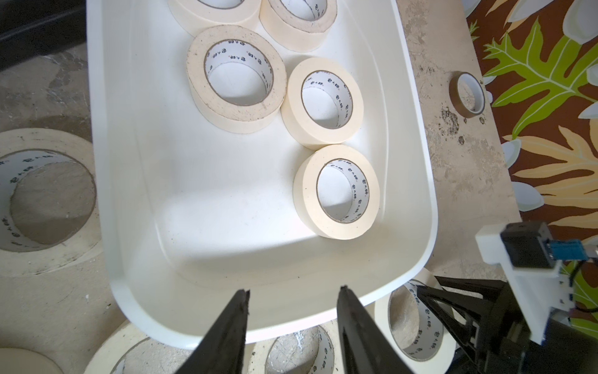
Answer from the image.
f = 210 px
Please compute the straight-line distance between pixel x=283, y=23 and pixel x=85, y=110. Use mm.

252 millimeters

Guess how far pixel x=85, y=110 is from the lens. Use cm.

22.4 centimeters

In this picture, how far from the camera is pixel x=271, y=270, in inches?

10.1 inches

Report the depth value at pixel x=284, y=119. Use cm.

29.2 centimeters

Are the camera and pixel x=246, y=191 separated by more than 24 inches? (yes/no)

No

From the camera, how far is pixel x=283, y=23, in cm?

28.4 centimeters

